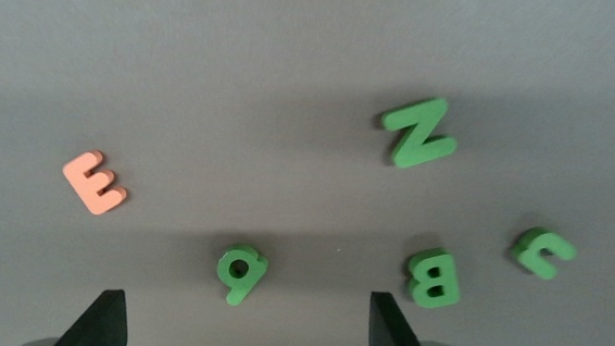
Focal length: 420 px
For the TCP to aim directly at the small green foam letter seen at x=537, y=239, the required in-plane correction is six inches right and zero inches up.
